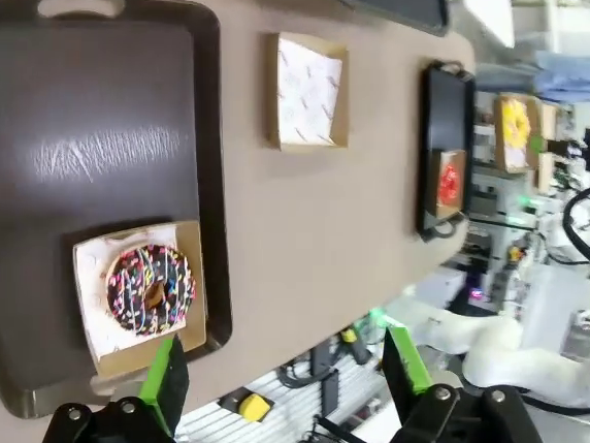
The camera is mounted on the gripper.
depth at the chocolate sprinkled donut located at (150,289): 0.335m.
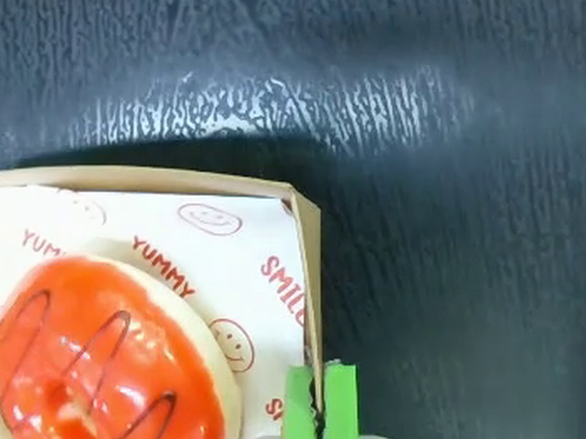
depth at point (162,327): 0.151m.
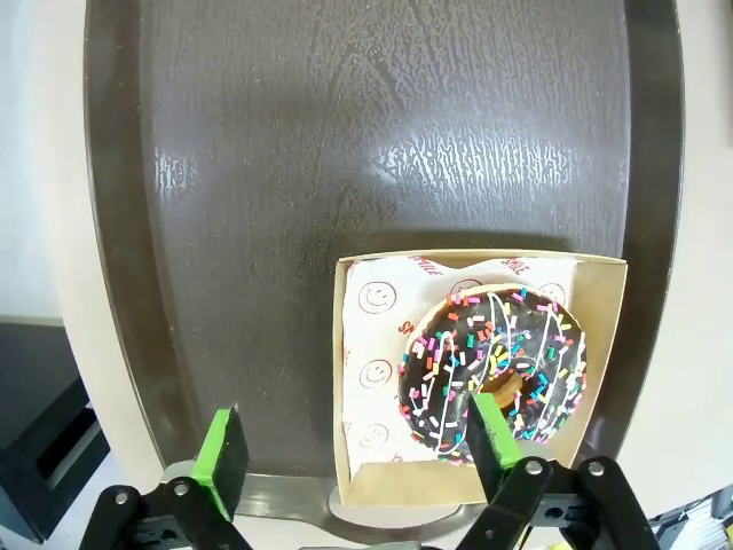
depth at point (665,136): 0.159m.
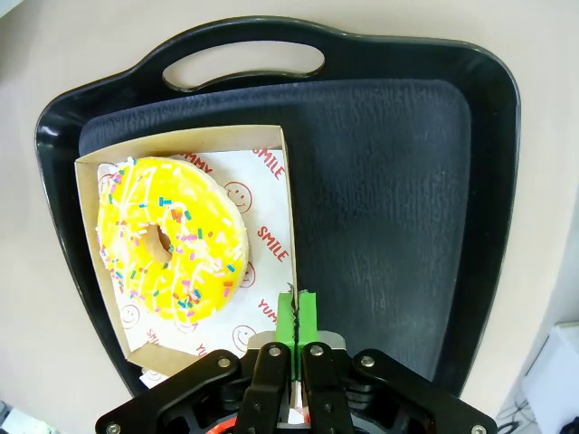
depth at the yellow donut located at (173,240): 0.160m.
